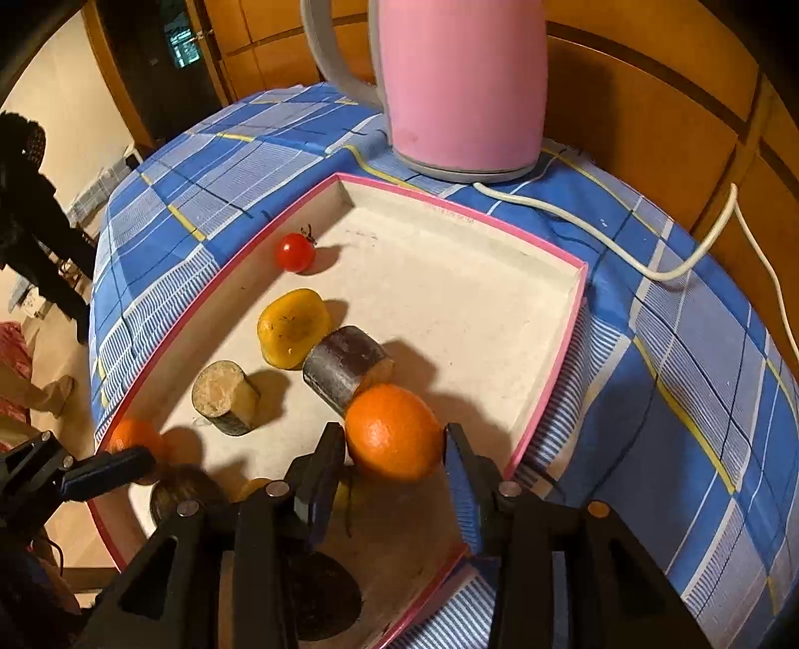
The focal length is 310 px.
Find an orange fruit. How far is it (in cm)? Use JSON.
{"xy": [395, 438], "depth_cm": 10.4}
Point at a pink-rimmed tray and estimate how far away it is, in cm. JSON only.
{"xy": [473, 303], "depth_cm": 17.0}
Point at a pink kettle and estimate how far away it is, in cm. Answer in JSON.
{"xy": [459, 91], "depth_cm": 15.6}
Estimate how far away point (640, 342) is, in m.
0.146
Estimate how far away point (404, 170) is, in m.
0.243
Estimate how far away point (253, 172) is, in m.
0.289
